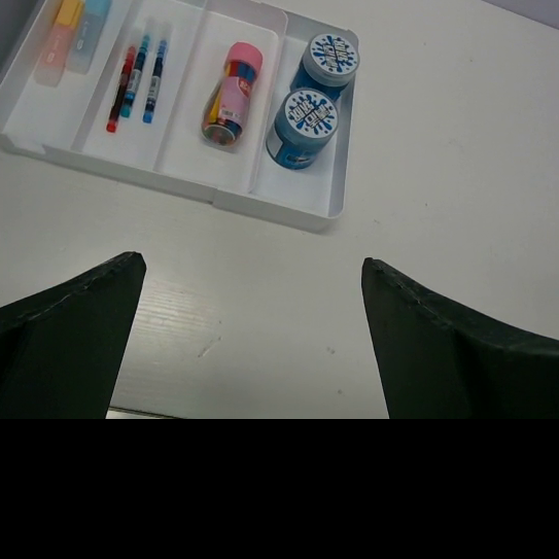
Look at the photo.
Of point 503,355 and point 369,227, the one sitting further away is point 369,227.
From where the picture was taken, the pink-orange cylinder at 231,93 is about 17.2 inches away.
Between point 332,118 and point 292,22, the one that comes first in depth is point 332,118.
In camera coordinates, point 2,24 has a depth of 17.7 inches.
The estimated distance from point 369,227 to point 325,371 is 6.7 inches.
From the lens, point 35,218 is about 15.0 inches away.
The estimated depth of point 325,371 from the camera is 16.0 inches.
